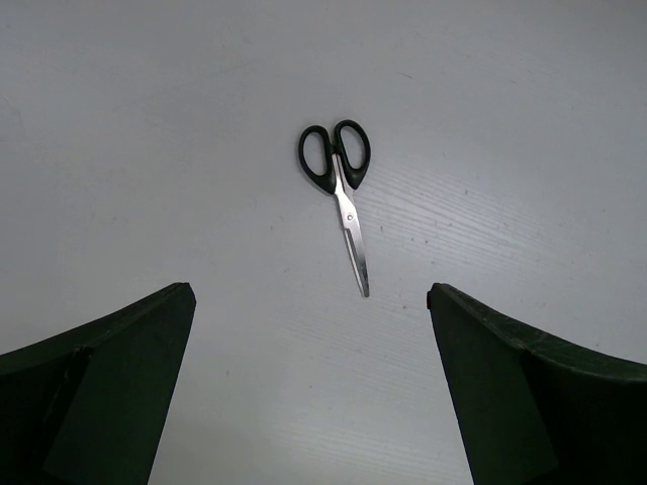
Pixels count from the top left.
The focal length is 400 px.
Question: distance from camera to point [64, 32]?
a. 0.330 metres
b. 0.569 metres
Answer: a.

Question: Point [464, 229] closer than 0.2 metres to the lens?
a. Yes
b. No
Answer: b.

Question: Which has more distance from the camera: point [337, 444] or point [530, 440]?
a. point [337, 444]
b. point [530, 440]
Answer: a.

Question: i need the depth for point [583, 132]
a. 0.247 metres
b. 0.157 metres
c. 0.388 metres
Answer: c.

